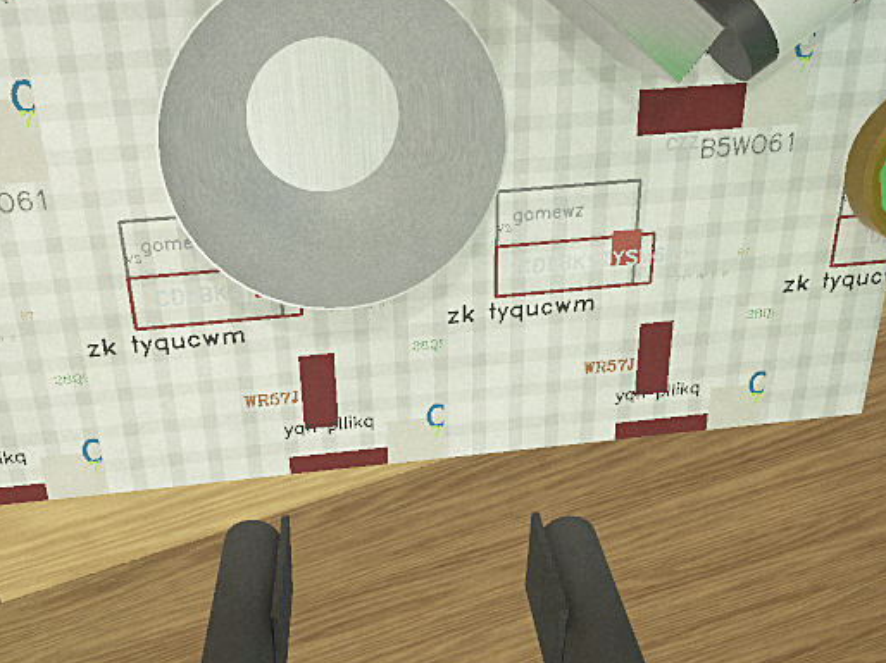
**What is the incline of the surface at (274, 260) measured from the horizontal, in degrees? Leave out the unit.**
65

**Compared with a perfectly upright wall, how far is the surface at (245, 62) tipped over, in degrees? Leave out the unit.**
45

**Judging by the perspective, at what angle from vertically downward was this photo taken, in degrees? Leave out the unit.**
26

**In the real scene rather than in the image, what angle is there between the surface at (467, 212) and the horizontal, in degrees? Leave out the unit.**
78

